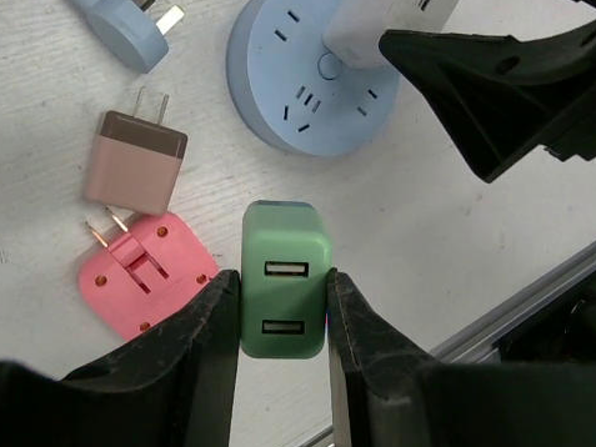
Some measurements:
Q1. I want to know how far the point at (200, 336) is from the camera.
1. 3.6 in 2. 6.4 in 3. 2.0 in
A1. 1. 3.6 in

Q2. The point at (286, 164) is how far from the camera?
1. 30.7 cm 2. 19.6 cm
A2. 1. 30.7 cm

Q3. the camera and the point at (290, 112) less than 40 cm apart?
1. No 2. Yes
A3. 2. Yes

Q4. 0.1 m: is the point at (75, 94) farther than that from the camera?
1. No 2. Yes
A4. 2. Yes

